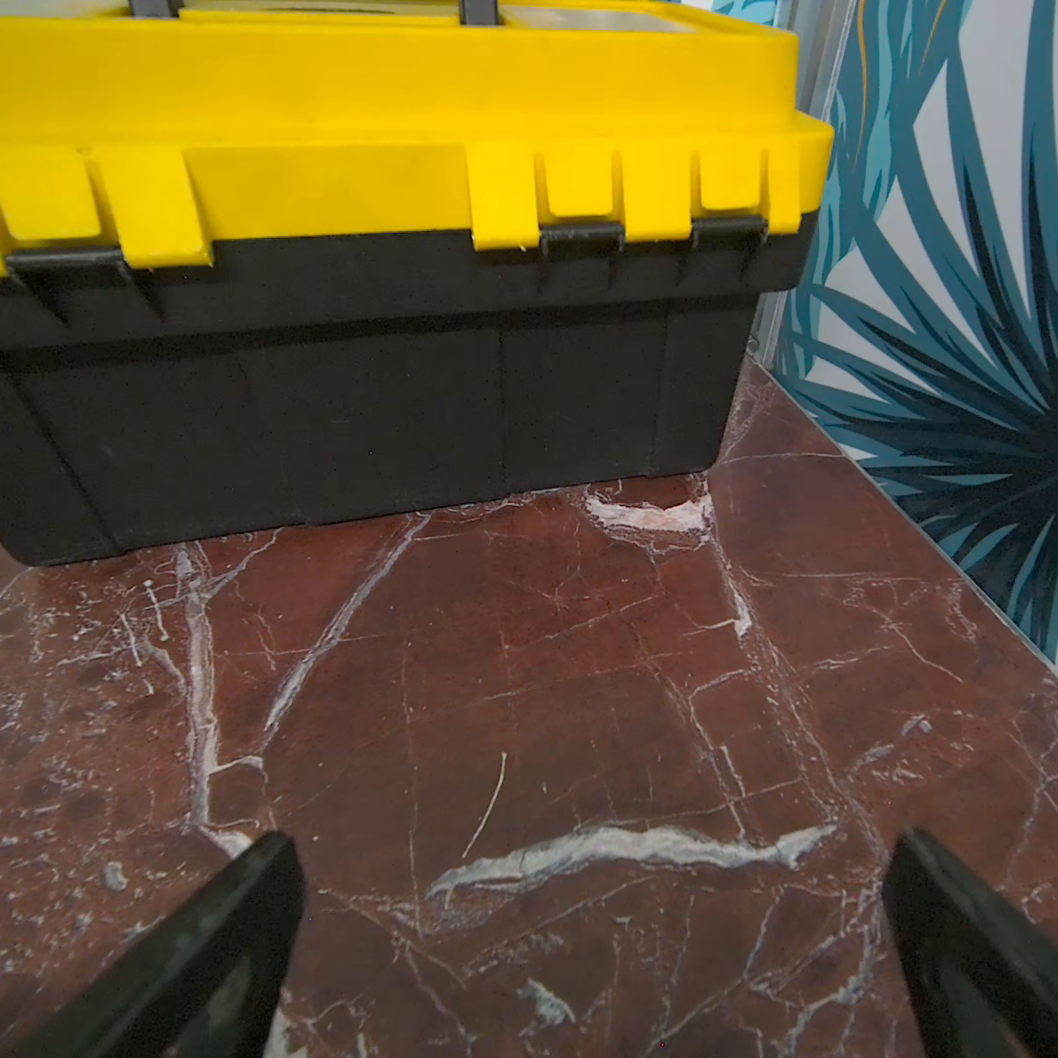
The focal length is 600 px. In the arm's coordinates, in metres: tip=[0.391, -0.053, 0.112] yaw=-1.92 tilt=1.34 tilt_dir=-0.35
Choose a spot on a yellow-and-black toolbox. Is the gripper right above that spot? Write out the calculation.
Yellow-and-black toolbox: pixel (290, 274)
Going straight down, the gripper lands at: (572, 1027)
Offset right in the picture ≈ -0.096 m
Offset up in the picture ≈ 0.159 m
Picture right, in the arm's axes = (cos(yaw), sin(yaw)) = (cos(-1.92), sin(-1.92)) = (-0.342, -0.940)
Picture up, in the arm's axes = (-sin(yaw), cos(yaw)) = (0.940, -0.342)
Move = offset right · picture right + offset up · picture up = -0.096 · (-0.342, -0.940) + 0.159 · (0.940, -0.342) = (0.182, 0.036) m
Target = tip + move = (0.391, -0.053) + (0.182, 0.036) = (0.573, -0.017) m
Distance to move = √(0.182² + 0.036²) = 0.186 m
Lined up (within 0.02 m)? 0.186 ≥ 0.02, so no
